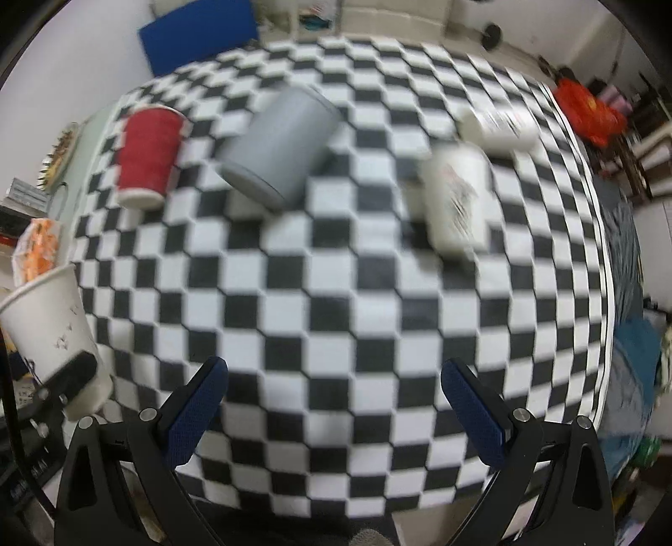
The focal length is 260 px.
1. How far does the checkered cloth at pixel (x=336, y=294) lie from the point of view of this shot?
245 millimeters
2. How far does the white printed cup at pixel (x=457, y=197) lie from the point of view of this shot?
193 millimeters
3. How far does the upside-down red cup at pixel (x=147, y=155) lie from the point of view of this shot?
203 millimeters
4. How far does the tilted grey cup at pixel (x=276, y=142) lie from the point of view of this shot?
183 millimeters
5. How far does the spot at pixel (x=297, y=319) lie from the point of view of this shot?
244 millimeters
